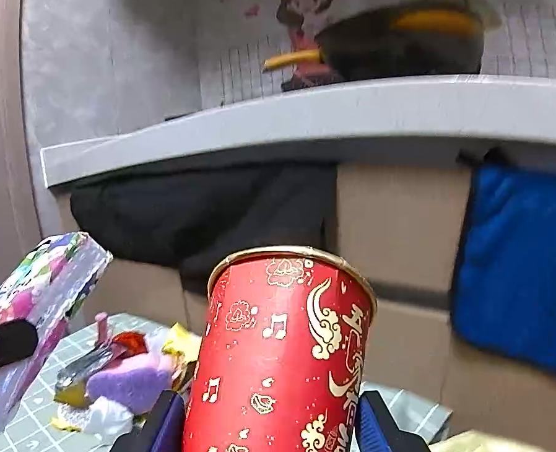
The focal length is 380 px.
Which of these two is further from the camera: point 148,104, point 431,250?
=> point 148,104
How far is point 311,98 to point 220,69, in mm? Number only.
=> 942
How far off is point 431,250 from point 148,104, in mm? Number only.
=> 1016
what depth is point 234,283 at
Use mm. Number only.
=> 110
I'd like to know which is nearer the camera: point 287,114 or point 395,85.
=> point 395,85
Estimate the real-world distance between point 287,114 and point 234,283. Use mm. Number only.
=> 324
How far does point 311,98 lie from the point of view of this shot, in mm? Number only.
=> 380
